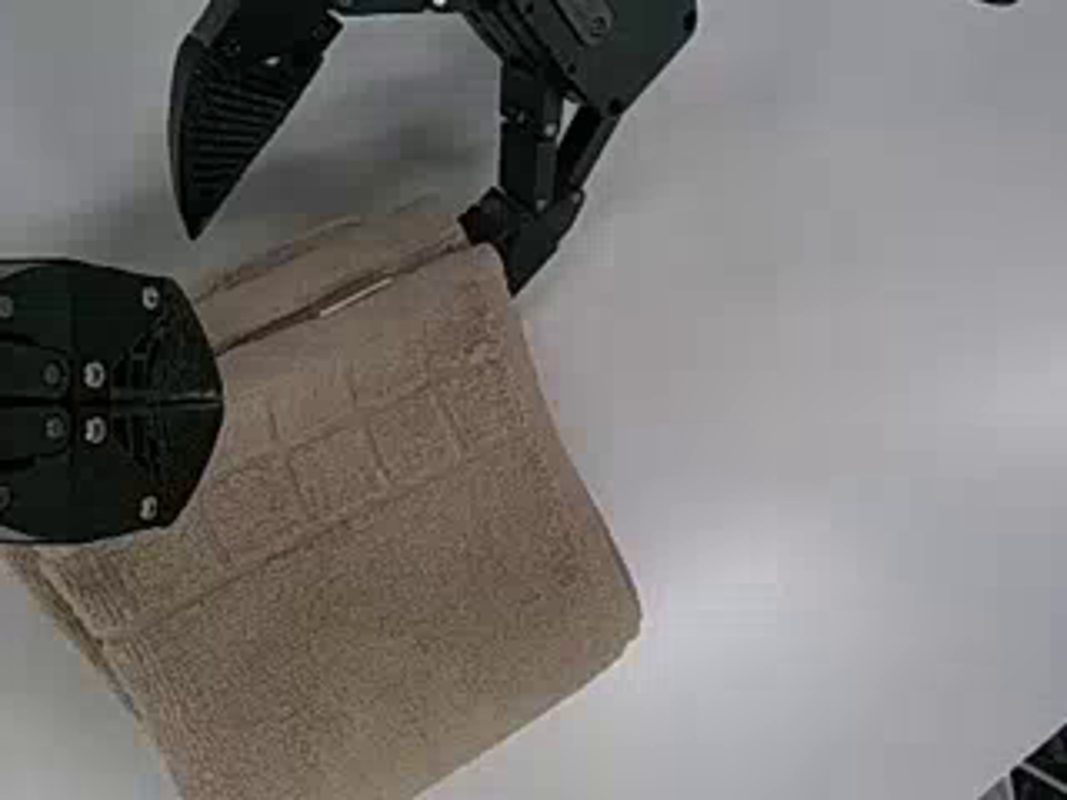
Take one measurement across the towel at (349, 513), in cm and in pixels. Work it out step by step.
Physical size ≈ 17.2 cm
Opposite edges: (100, 669), (539, 395)
Apparent size = √((539 - 100)² + (669 - 395)²) = 517 px
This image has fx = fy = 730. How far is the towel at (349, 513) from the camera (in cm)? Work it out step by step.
Depth = focal length · physical size / apparent size = 730 · 17.2 / 517 = 24.3 cm
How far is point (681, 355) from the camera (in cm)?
34.6
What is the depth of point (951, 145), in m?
0.414
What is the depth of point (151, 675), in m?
0.225
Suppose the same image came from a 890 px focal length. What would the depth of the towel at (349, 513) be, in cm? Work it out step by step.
Depth = focal length · physical size / apparent size = 890 · 17.2 / 517 = 29.6 cm
